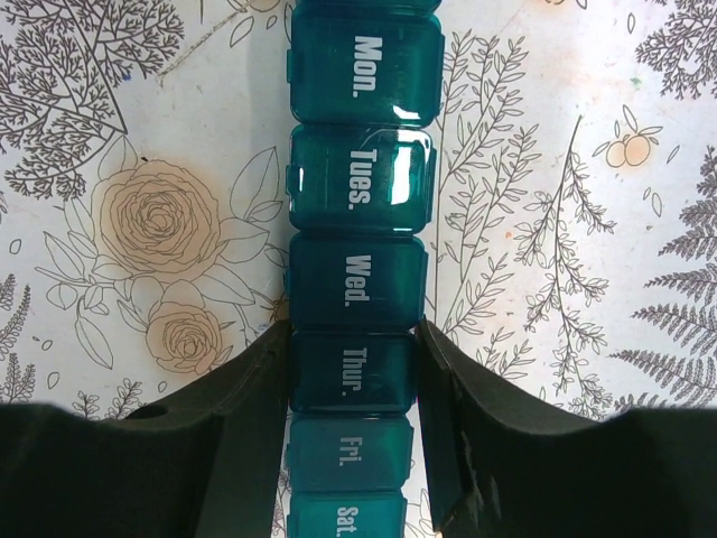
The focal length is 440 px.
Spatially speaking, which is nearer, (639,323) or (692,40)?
(692,40)

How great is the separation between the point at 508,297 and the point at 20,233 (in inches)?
6.54

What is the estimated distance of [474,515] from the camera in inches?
2.97

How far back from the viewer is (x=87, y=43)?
0.419 feet

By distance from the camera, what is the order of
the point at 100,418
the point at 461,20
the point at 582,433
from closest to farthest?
the point at 582,433, the point at 461,20, the point at 100,418

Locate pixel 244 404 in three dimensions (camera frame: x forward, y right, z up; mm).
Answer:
(84, -22, -25)

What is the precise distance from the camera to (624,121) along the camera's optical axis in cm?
15.0

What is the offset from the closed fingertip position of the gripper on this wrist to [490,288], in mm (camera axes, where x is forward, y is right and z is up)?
(11, 49, 14)

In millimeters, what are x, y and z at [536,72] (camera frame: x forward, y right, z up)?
(143, 58, 66)

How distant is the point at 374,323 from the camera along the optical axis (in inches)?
5.11

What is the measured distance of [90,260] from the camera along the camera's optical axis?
0.14m

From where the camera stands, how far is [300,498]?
140mm

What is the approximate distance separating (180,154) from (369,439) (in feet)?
0.35

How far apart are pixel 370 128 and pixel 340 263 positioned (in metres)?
0.04

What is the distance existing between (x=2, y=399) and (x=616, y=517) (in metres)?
0.19

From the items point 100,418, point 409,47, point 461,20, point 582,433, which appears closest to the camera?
point 582,433

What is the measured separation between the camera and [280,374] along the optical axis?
0.12 meters

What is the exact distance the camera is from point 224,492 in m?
0.07

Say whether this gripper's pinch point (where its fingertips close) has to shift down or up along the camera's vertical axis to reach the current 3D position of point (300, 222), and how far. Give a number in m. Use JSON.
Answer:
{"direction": "up", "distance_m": 0.033}

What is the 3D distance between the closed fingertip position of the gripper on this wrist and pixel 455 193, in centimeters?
5.8

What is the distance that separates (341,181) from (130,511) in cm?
9.0

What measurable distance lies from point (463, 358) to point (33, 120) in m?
0.14

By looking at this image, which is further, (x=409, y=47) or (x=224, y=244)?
(x=224, y=244)

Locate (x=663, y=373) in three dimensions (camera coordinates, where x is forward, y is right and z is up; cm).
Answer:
(17.7, 12.4, -4.1)

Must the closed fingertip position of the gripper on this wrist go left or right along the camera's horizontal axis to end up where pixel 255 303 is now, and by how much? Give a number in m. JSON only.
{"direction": "left", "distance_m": 0.034}

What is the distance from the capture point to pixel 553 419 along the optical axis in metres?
0.07

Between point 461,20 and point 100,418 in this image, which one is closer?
point 461,20
